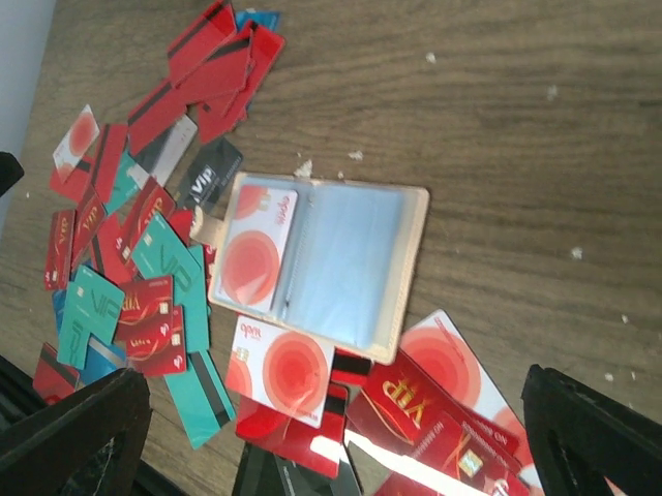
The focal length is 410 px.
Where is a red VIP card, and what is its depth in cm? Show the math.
Pixel: (60, 240)
Opposite edges: (56, 288), (63, 211)
Span in pixels = √((63 − 56)² + (288 − 211)²) = 77 px
Actual span ≈ 8.9 cm
Depth = focal length × actual span / span in pixels = 410 × 8.9 / 77 = 47.4 cm
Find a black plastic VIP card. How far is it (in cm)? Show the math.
Pixel: (217, 162)
Opposite edges: (188, 208), (229, 142)
Span in pixels = √((229 − 188)² + (208 − 142)²) = 78 px
Actual span ≈ 6.8 cm
Depth = focal length × actual span / span in pixels = 410 × 6.8 / 78 = 35.7 cm
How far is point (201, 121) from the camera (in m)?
0.356
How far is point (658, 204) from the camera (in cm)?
18.1
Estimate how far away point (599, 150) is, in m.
0.196
